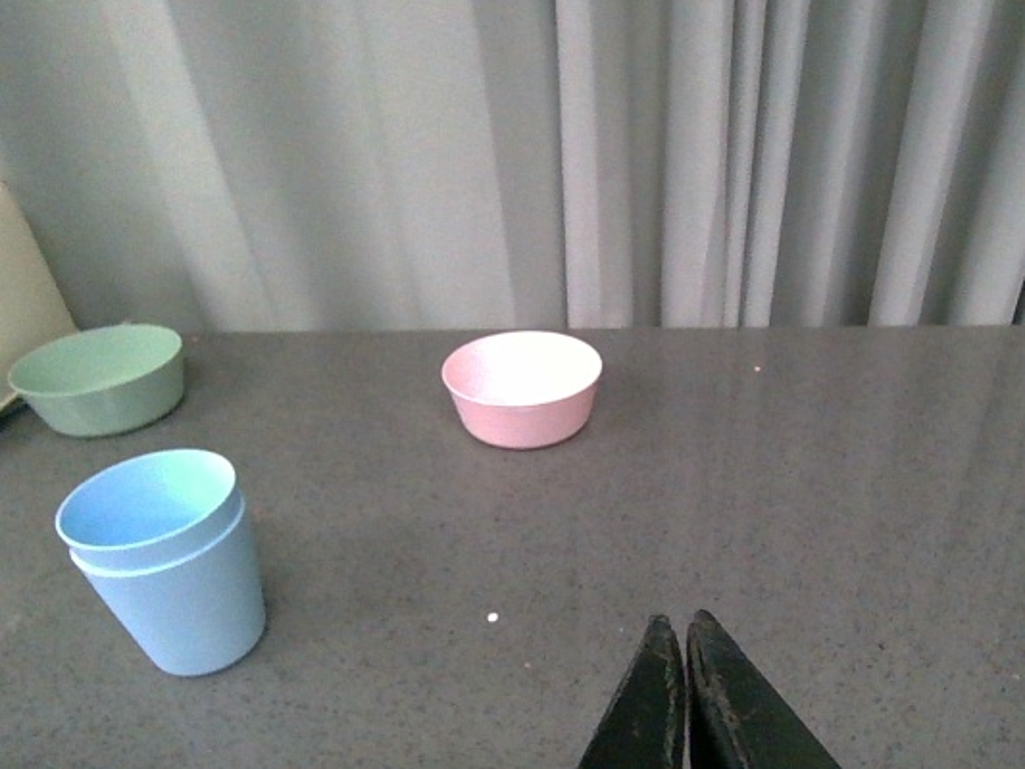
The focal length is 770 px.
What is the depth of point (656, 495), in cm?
51.1
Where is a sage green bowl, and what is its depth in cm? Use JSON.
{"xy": [66, 383], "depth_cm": 62.1}
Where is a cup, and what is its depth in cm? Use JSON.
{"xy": [164, 591], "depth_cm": 34.3}
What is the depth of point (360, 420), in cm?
59.8
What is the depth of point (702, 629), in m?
0.094
